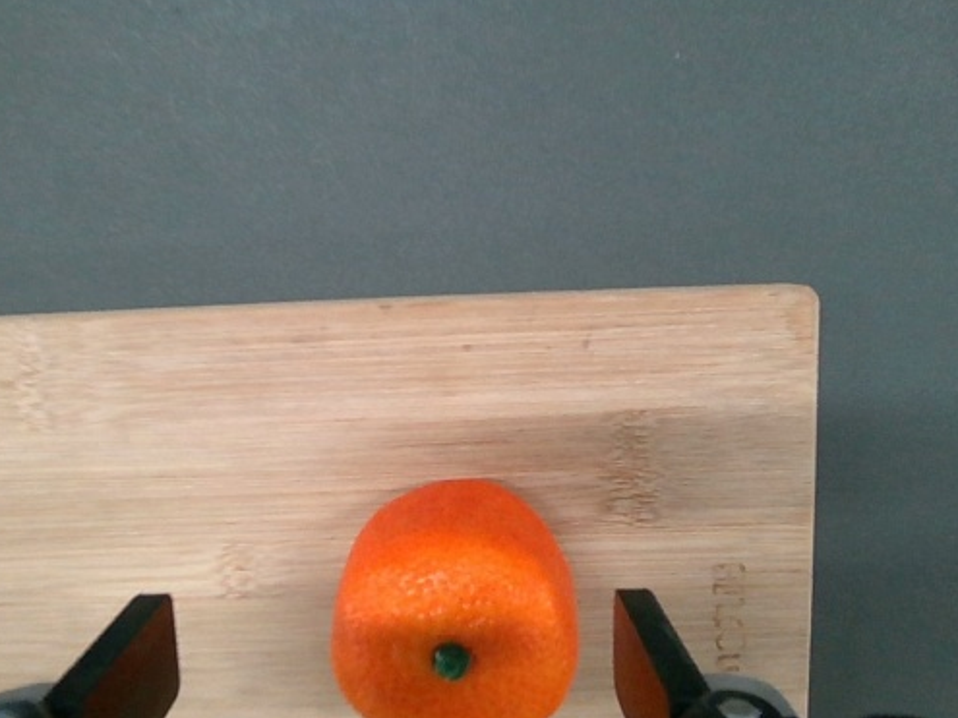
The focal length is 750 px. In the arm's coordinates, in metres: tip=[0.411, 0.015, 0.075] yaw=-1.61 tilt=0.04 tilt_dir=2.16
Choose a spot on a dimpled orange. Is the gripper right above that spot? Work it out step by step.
Dimpled orange: at (455, 620)
Where the gripper would land: (404, 606)
Offset right in the picture ≈ 0.012 m
Offset up in the picture ≈ -0.004 m
Picture right, in the arm's axes = (cos(yaw), sin(yaw)) = (cos(-1.61), sin(-1.61)) = (-0.039, -0.999)
Picture up, in the arm's axes = (-sin(yaw), cos(yaw)) = (0.999, -0.039)
Move = offset right · picture right + offset up · picture up = 0.012 · (-0.039, -0.999) + (-0.004) · (0.999, -0.039) = (-0.004, -0.012) m
New position = tip + move = (0.411, 0.015) + (-0.004, -0.012) = (0.407, 0.003) m
Distance to move = √((-0.004)² + (-0.012)²) = 0.013 m
Lined up (within 0.02 m)? 0.013 < 0.02, so yes
